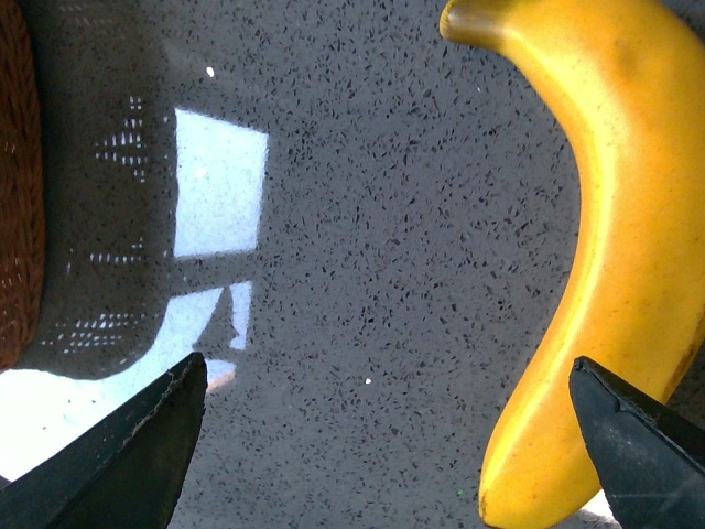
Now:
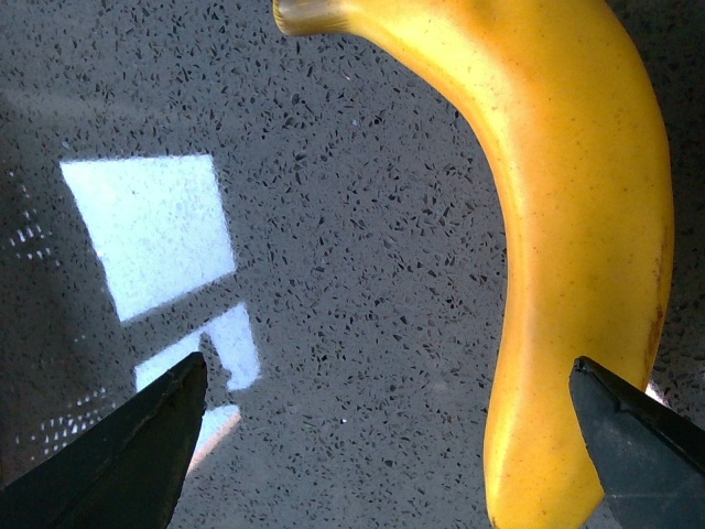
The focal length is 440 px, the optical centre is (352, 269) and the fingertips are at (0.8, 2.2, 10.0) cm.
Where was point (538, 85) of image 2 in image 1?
[653, 135]
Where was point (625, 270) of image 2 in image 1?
[675, 305]
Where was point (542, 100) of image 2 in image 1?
[653, 148]
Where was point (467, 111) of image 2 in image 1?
[581, 142]
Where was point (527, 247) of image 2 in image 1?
[597, 264]
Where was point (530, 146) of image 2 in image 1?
[629, 182]
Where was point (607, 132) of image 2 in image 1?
[697, 188]
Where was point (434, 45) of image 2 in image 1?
[575, 81]
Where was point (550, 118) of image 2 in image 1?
[654, 164]
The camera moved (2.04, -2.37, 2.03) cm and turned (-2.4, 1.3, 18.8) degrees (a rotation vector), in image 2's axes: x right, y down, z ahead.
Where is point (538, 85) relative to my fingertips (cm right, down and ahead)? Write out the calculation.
Same point in image 1: (653, 135)
Lens distortion: small
Corrected for the turn = (653, 135) rotated by (2.4, -1.3, -18.8) degrees = (582, 28)
Disparity in y = 28 − 85 = -57 px
Pixels from centre = 28 − 269 = -241 px
Depth = (focal length × move down − pixels from centre × move ahead) ÷ disparity = (440 × (-2.37) − (-241) × 2.03) ÷ (-57) = (-1042.8 − (-489.23)) ÷ (-57) = -553.57 ÷ (-57) = 9.7 cm
Right of the camera = (x − centre x) × depth ÷ focal length = (538 − 352) × 9.7 ÷ 440 = 4.1 cm
Down from the camera = (y − centre y) × depth ÷ focal length = (85 − 269) × 9.7 ÷ 440 = -4.1 cm
Offset = (right, down, depth) − fingertips = (4.1, -4.1, 9.7) − (0.8, 2.2, 10.0) = (3.3, -6.3, -0.3) cm
Between the fingers? no
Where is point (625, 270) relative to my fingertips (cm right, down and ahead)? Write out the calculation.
Same point in image 1: (675, 305)
Lens distortion: small
Corrected for the turn = (675, 305) rotated by (2.4, -1.3, -18.8) degrees = (652, 184)
Disparity in y = 184 − 270 = -86 px
Pixels from centre = 184 − 269 = -85 px
Depth = (focal length × move down − pixels from centre × move ahead) ÷ disparity = (440 × (-2.37) − (-85) × 2.03) ÷ (-86) = (-1042.8 − (-172.55)) ÷ (-86) = -870.25 ÷ (-86) = 10.1 cm
Right of the camera = (x − centre x) × depth ÷ focal length = (625 − 352) × 10.1 ÷ 440 = 6.3 cm
Down from the camera = (y − centre y) × depth ÷ focal length = (270 − 269) × 10.1 ÷ 440 = 0.0 cm
Offset = (right, down, depth) − fingertips = (6.3, 0.0, 10.1) − (0.8, 2.2, 10.0) = (5.5, -2.2, 0.1) cm
Between the fingers? no
